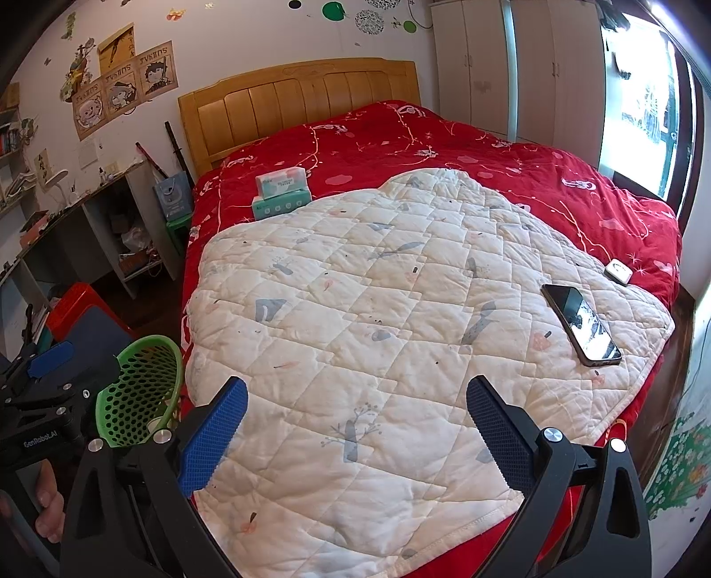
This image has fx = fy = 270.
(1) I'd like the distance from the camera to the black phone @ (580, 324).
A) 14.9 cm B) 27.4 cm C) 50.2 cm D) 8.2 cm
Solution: B
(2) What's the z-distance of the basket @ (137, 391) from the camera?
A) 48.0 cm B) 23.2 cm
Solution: A
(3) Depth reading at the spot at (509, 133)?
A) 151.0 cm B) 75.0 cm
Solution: A
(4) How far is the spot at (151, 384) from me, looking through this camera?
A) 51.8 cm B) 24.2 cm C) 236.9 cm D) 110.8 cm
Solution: A
